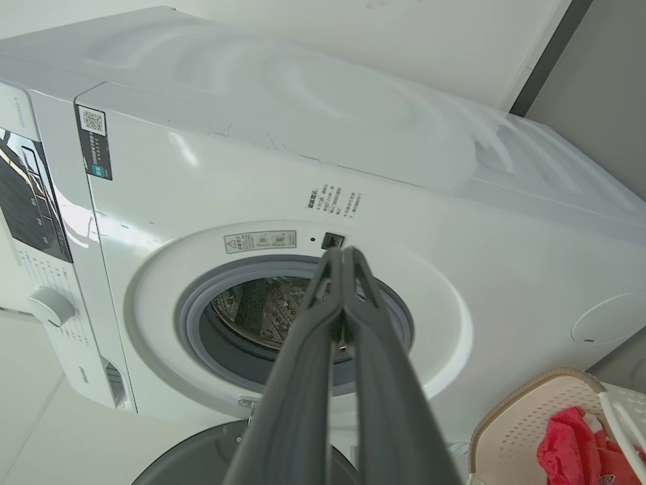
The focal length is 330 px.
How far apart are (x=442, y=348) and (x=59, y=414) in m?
1.370

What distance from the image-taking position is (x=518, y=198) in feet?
1.140

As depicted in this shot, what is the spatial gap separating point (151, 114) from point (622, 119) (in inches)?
29.20

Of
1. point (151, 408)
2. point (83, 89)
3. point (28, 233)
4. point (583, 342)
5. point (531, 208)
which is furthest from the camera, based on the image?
point (151, 408)

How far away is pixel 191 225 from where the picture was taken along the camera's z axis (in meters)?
0.343

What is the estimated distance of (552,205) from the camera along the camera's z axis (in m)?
0.358

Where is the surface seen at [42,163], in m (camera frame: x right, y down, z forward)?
(-0.259, -0.073, 0.312)

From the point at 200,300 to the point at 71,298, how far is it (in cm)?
16.6

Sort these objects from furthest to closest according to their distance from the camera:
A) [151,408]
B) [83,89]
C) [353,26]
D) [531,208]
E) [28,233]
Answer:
1. [353,26]
2. [151,408]
3. [28,233]
4. [531,208]
5. [83,89]

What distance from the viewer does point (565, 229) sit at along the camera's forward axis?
0.332 meters

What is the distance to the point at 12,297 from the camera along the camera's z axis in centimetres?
133.0

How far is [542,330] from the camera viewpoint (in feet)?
1.424

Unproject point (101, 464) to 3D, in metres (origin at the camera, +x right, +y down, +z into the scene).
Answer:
(-0.740, 0.740, 1.118)

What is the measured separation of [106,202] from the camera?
33.2 cm

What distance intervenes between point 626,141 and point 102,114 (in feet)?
2.491

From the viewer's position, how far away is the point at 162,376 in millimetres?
556

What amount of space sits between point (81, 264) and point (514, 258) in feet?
1.605

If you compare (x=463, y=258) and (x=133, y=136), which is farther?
(x=463, y=258)

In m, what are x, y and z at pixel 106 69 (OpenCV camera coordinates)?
(-0.206, -0.164, 0.318)

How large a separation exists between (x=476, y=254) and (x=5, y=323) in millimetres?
1764

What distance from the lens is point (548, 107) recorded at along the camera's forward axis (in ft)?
2.478

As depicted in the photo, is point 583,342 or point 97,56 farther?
point 583,342

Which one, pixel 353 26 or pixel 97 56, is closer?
pixel 97 56
